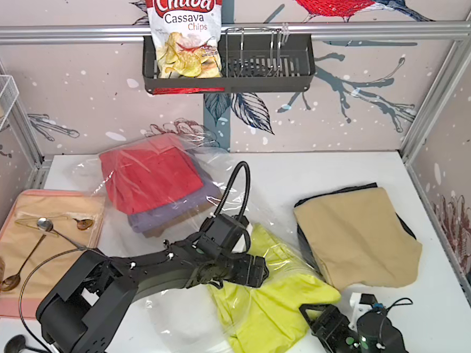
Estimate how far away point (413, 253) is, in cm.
92.8
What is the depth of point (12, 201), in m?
1.12
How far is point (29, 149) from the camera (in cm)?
122.9
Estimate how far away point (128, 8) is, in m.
0.92
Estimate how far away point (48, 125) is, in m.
1.20
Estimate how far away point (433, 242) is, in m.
1.03
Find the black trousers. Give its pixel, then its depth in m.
(408, 229), 0.989 m
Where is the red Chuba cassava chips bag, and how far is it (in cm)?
(184, 7), 83.0 cm
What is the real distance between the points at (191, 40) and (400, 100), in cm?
68.5
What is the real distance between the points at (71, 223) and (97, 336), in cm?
63.2
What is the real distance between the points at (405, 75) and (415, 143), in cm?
23.5
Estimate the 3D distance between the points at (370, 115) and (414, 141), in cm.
16.3
